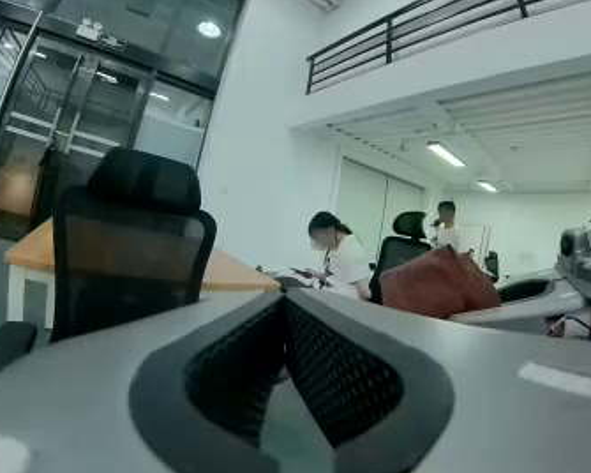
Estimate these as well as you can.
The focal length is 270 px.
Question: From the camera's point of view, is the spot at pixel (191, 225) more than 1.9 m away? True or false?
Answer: false

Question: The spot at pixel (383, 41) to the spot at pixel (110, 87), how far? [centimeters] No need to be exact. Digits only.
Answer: 336

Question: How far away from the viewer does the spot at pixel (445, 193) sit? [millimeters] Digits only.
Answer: 6241

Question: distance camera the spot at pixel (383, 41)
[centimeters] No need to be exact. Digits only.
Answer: 253

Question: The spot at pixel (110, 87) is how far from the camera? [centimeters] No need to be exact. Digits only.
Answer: 240

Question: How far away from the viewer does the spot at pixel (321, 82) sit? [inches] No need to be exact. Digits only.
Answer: 134

